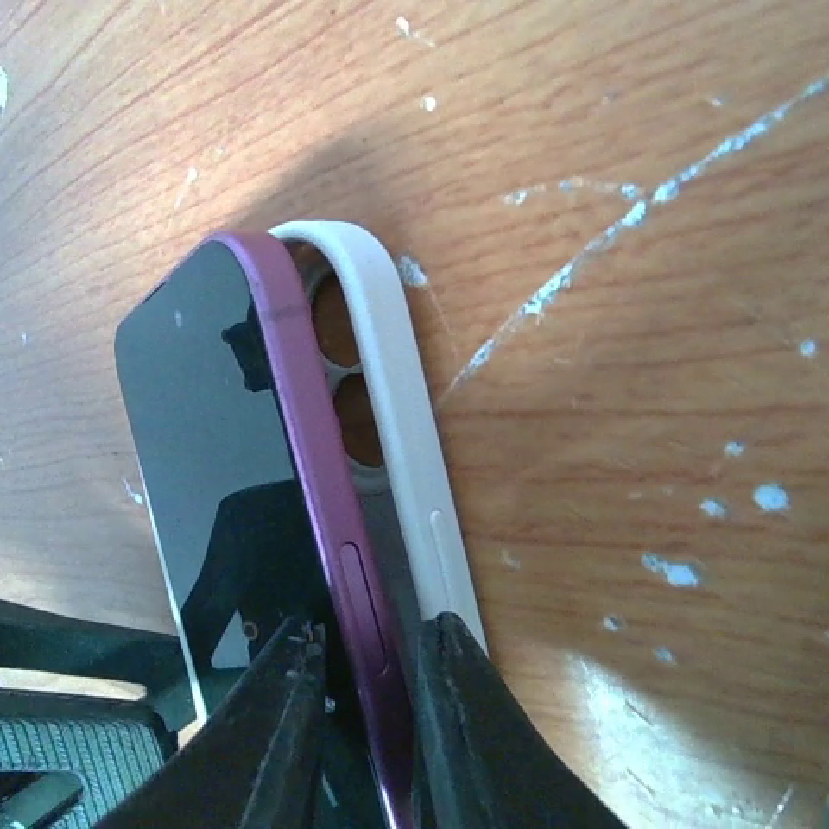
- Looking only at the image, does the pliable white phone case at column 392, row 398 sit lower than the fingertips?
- No.
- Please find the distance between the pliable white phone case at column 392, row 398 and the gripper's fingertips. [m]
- Around 0.035 m.
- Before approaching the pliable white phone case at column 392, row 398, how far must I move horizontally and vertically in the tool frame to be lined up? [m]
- 0.002 m right / 0.028 m up.
